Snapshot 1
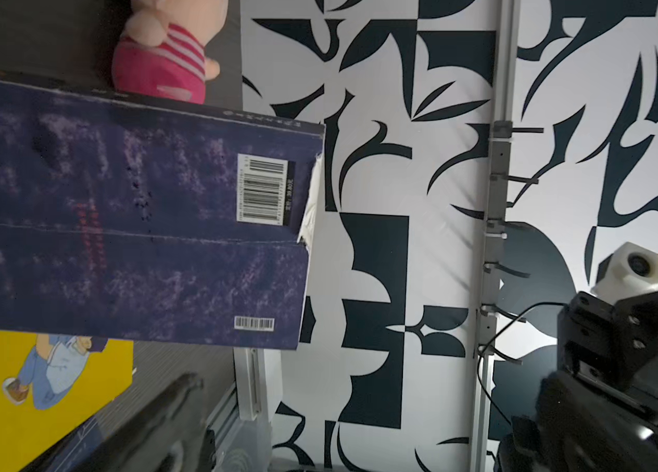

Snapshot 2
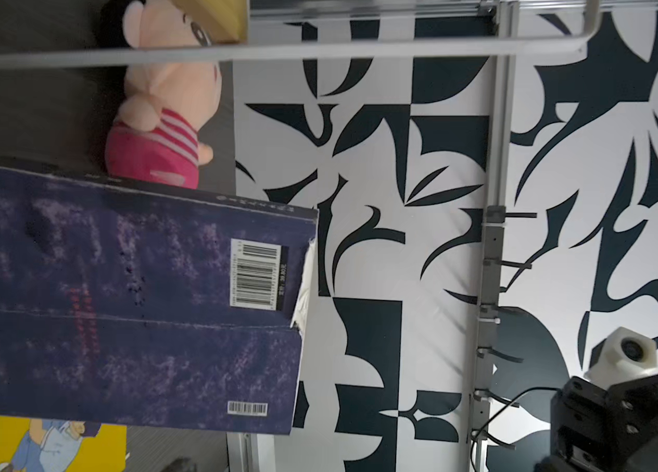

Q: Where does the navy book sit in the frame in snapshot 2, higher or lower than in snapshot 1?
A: lower
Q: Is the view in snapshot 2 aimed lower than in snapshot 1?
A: no
